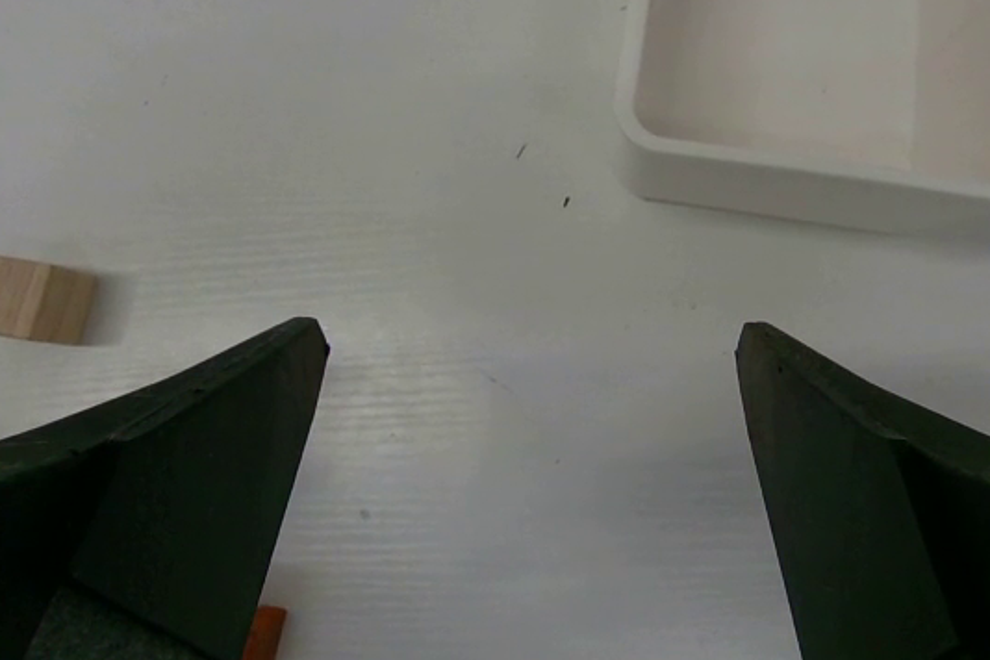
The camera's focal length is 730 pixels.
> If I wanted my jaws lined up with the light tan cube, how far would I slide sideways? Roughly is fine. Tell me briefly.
Should be 199 millimetres left.
